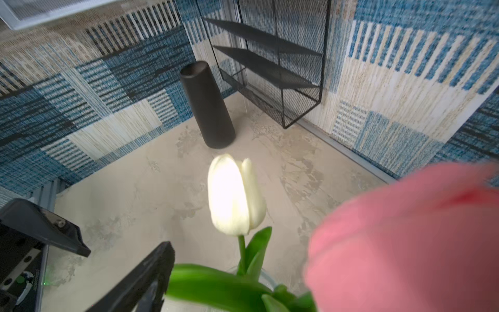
Sorting objects by depth in ascending order, with depth measured from the camera, which comes last, the white tulip at 238,206 or the dark cylinder at 201,90?
the dark cylinder
Assuming the dark cylinder at 201,90 and the white tulip at 238,206 were identical in real size, which would cover more pixels, the white tulip at 238,206 or the dark cylinder at 201,90?
the white tulip
In a sideways sweep starting at the far left edge of the camera view, does the gripper line up with the dark cylinder at 201,90 after or before its current spot?
before
